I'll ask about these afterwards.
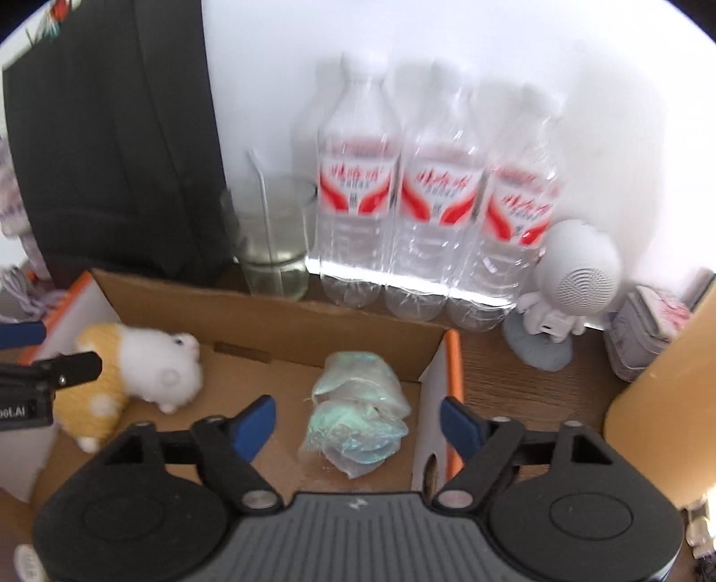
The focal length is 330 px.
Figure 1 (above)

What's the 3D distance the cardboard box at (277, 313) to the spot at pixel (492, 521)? They're about 20.5 centimeters apart.
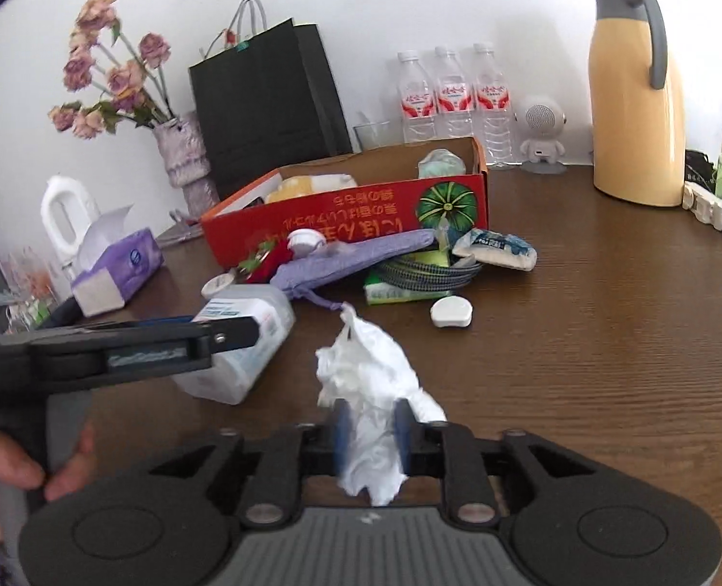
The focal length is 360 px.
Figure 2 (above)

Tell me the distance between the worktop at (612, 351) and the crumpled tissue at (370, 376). ~16.3 centimeters
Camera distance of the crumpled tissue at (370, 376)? About 12.9 centimeters from the camera.
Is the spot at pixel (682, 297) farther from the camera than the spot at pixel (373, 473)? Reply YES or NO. YES
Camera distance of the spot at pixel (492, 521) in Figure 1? 4.8 centimeters or so.
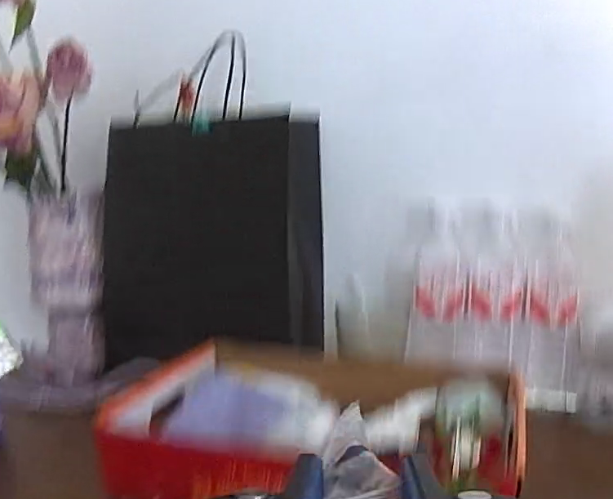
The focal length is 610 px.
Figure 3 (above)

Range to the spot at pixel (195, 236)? About 67.3 centimeters.
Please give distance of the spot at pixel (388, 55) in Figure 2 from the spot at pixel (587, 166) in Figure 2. It's about 39.6 centimeters.
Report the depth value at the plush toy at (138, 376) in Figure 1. Its depth is about 21.0 centimeters.
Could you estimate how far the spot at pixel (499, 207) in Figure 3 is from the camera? Depth: 64.8 centimeters.
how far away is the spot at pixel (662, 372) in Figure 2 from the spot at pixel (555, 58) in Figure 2 Estimated: 55.2 centimeters.
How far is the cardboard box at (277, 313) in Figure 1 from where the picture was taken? Roughly 23.1 centimeters.
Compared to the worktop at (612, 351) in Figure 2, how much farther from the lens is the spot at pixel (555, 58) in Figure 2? About 26.4 centimeters further away.
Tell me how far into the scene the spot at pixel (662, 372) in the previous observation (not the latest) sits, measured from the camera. Estimated at 15.7 centimeters.
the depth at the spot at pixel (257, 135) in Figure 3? 63.6 centimeters from the camera.
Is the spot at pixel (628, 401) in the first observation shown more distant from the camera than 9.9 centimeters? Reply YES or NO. YES
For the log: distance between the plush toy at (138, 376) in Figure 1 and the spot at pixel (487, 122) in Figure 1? Estimated: 31.8 centimeters.
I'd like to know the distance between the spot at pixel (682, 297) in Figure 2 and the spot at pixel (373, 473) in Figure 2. About 27.1 centimeters, straight-line.
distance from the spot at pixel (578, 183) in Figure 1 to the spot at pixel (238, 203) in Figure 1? The distance is about 30.6 centimeters.
